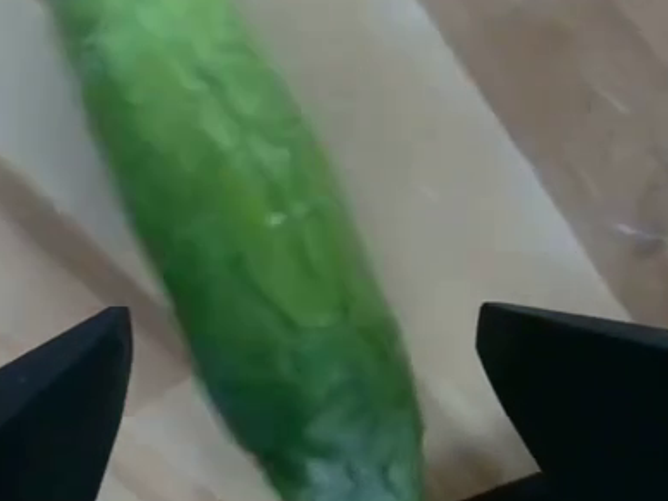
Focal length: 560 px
Question: pointing at the green cucumber seen at x=231, y=231: required horizontal and vertical move
Answer: Left 1.5 cm, up 2.1 cm

Question: Range to the green cucumber seen at x=231, y=231?
Answer: Around 9.8 cm

